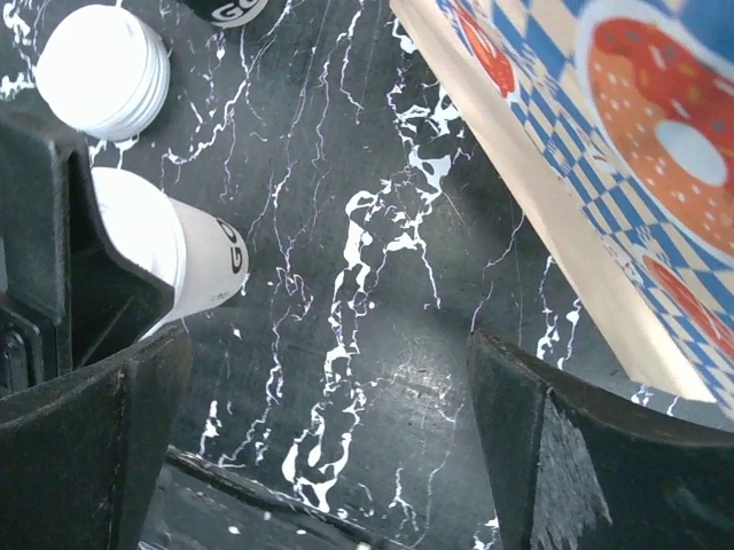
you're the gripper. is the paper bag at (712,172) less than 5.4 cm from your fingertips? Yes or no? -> no
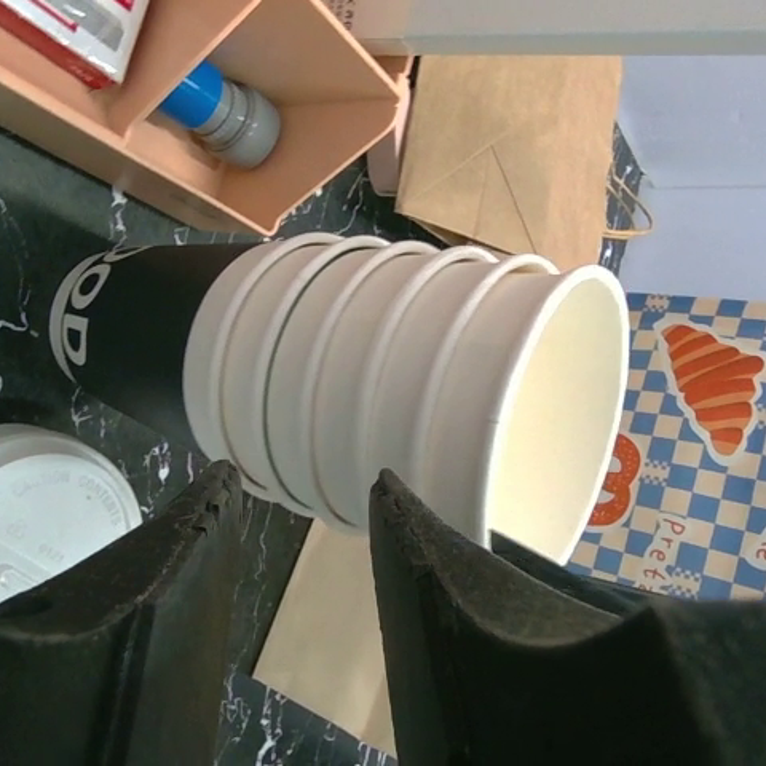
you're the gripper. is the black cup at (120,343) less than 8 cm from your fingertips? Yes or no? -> no
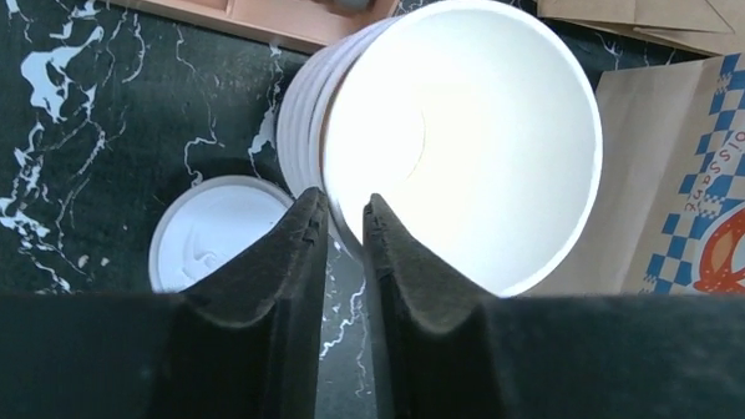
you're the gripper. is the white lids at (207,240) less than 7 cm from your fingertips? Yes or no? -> no
